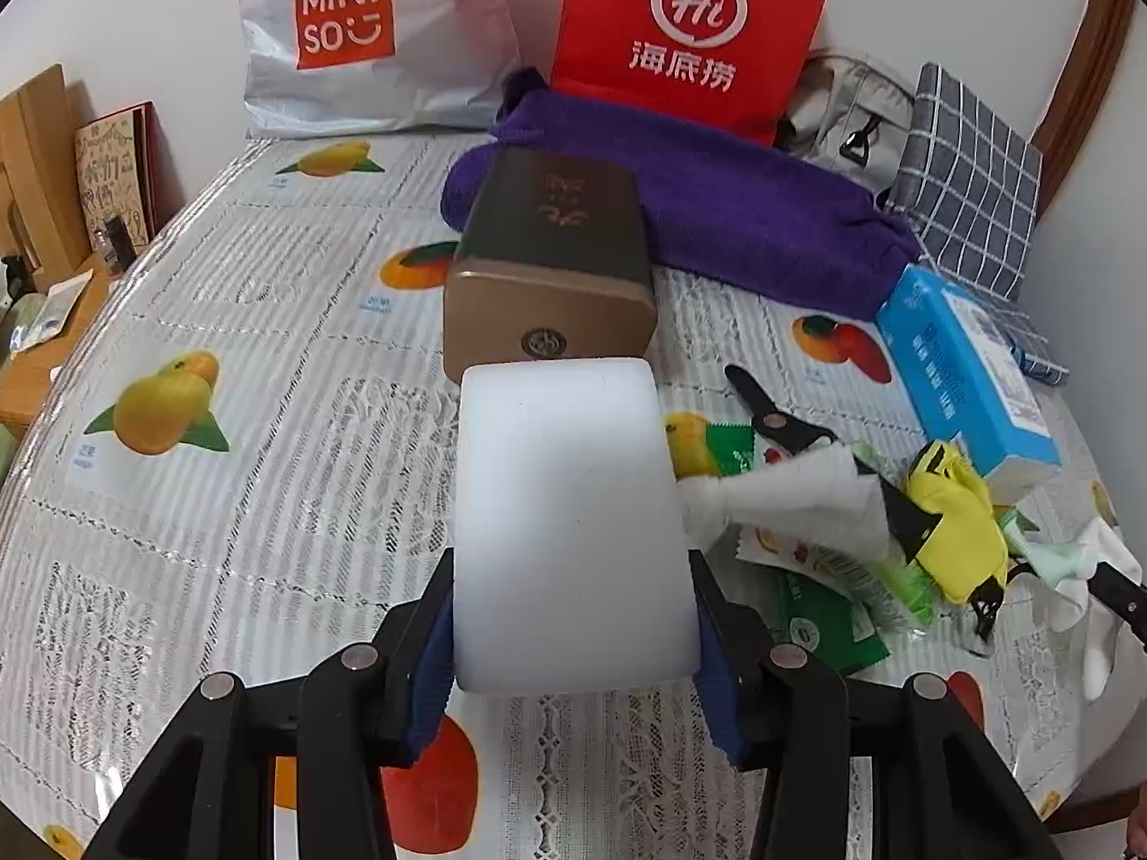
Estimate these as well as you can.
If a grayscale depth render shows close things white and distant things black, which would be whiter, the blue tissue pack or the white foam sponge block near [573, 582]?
the white foam sponge block

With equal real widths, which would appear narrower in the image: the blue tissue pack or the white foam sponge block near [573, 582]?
the blue tissue pack

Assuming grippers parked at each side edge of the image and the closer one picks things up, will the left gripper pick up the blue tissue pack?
no

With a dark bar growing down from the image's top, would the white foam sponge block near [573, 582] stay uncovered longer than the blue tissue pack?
yes

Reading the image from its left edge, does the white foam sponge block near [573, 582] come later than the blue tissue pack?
no

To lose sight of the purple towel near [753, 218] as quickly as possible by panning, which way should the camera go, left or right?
left

